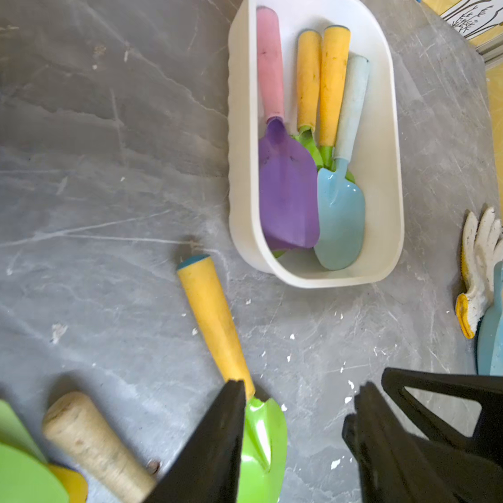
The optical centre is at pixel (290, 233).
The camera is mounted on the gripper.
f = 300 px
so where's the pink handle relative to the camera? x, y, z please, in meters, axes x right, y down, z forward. (-0.019, -0.133, 0.253)
